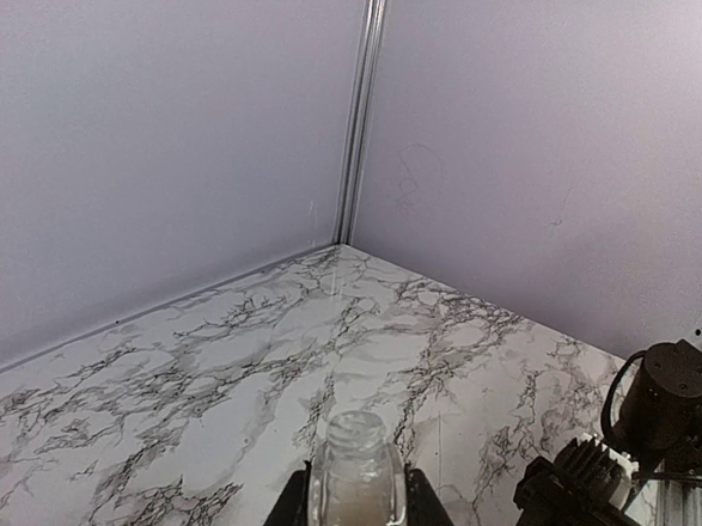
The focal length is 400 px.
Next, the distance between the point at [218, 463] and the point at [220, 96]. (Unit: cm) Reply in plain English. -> Roughly 50.7 cm in a straight line.
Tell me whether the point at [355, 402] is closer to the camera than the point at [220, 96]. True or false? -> True.
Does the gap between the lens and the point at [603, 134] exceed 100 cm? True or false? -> False.
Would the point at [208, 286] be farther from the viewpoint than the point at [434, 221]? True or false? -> False.
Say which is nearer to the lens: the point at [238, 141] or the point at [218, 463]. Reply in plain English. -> It looks like the point at [218, 463] is nearer.
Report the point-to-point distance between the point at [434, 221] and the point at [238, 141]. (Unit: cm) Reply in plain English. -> Around 41.9 cm.
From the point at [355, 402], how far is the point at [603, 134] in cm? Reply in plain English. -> Straight line: 58.6 cm.
